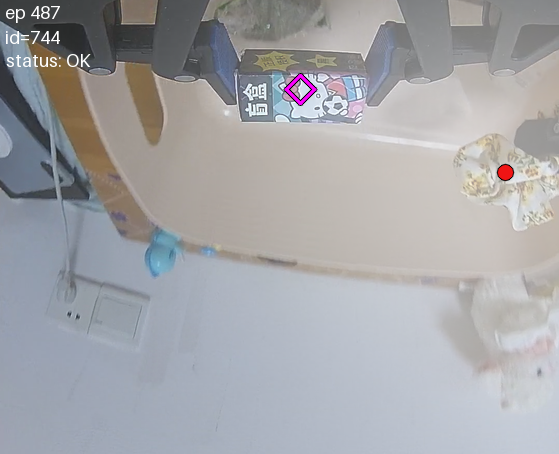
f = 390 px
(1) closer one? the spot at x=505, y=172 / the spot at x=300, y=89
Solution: The spot at x=300, y=89
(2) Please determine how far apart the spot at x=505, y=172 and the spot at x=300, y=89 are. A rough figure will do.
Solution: Around 12 centimeters
